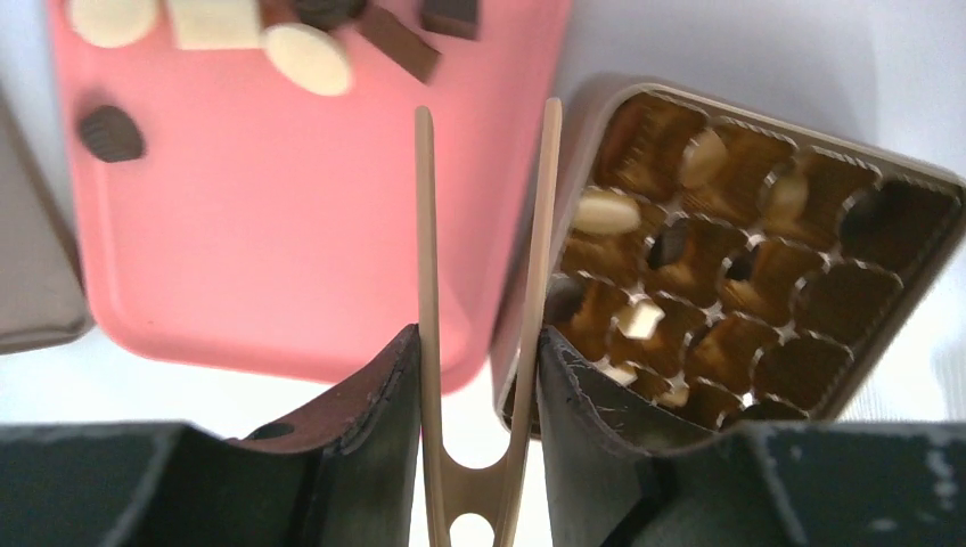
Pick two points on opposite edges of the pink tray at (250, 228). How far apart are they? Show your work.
Physical span ~ 22.5 cm
Edge pixels: (75, 195), (523, 195)
Apparent span = 523 - 75 = 448 px
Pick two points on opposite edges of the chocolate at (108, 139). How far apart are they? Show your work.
Physical span ~ 2.3 cm
Edge pixels: (90, 152), (133, 123)
Apparent span = sqrt((133 - 90)**2 + (152 - 123)**2) = 52 px
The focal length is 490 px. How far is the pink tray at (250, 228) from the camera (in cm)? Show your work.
Distance from the camera = focal length * physical span / apparent span = 490 * 22.5 / 448 = 24.6 cm
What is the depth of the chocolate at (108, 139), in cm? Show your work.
Distance from the camera = focal length * physical span / apparent span = 490 * 2.3 / 52 = 21.7 cm
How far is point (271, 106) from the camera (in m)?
0.239
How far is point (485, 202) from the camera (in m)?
0.262
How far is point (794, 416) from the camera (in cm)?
27.6
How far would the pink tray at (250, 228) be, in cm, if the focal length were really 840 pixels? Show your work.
Distance from the camera = focal length * physical span / apparent span = 840 * 22.5 / 448 = 42.2 cm
